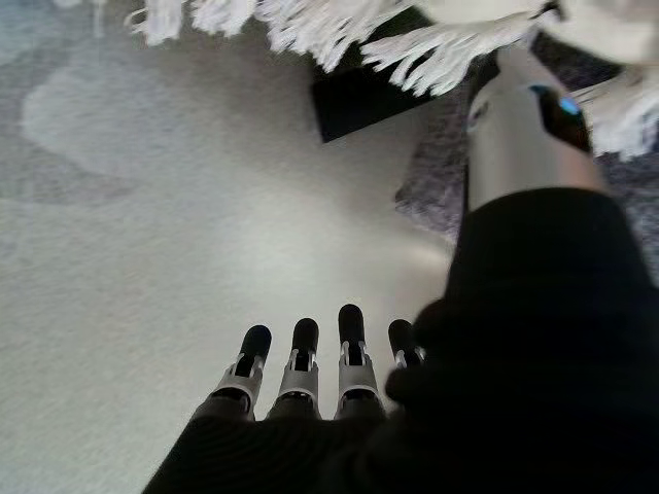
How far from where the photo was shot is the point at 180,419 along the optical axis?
490mm

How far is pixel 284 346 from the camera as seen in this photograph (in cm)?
61.6

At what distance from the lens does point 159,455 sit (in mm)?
478
